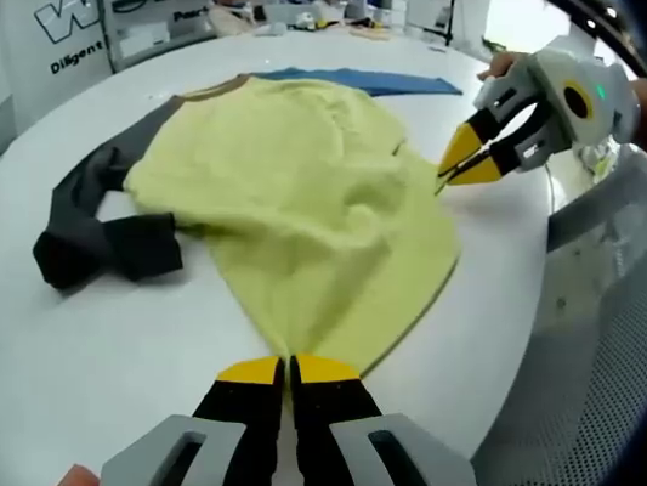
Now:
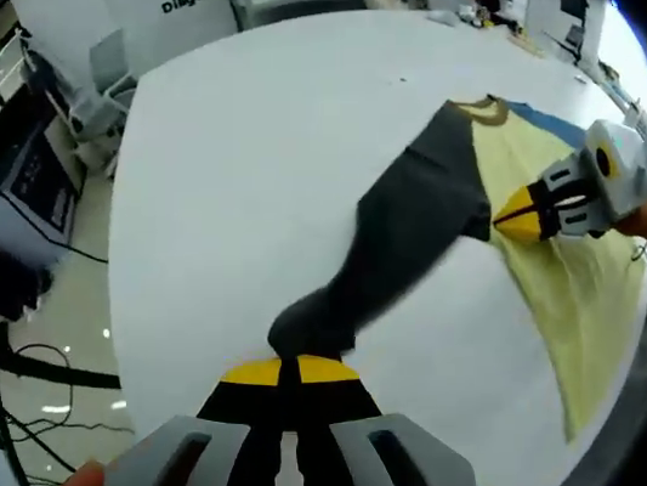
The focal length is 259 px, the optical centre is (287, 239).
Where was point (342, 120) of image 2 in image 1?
[78, 149]
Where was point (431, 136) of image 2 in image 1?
[128, 135]
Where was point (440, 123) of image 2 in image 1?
[147, 120]
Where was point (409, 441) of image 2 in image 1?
on the gripper
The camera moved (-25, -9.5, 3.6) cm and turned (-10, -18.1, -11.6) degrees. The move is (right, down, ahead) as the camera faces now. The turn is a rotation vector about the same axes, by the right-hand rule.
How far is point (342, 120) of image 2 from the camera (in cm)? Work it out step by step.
In image 1: (78, 149)
Lens distortion: too large to triangulate
Depth by eye ≈ 28.9 cm
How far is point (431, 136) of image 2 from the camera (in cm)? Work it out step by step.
In image 1: (128, 135)
Lens distortion: too large to triangulate
Depth by eye ≈ 25.0 cm
